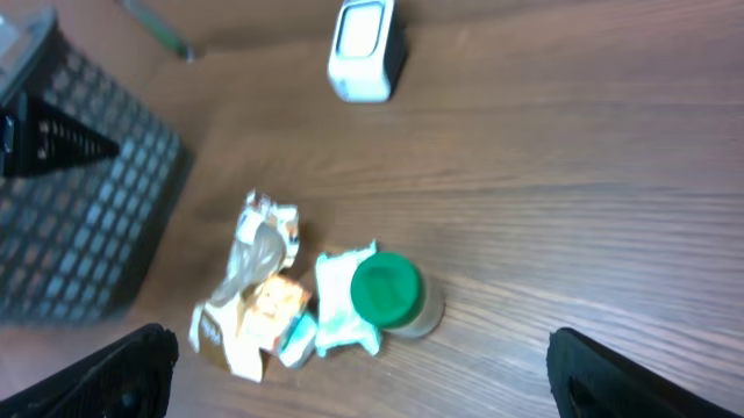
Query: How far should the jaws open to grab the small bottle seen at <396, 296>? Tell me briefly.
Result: Probably around 6.0 centimetres.
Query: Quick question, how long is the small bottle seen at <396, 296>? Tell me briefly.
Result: It's about 9.5 centimetres long.
